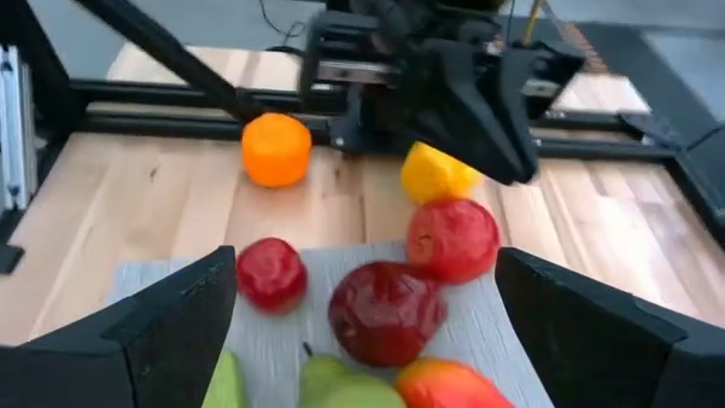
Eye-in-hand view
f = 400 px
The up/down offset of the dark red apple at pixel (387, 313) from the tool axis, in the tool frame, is 4.9 inches down.
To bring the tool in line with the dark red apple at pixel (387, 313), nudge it right.
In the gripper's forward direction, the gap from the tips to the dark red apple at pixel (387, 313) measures 5.4 inches.
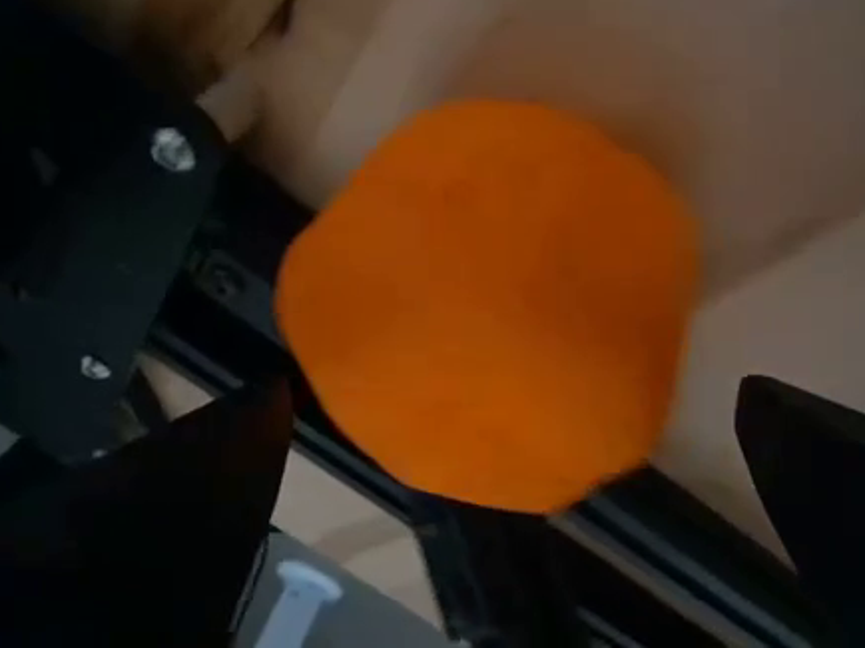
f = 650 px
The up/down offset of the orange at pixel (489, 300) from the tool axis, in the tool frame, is 0.8 inches up.
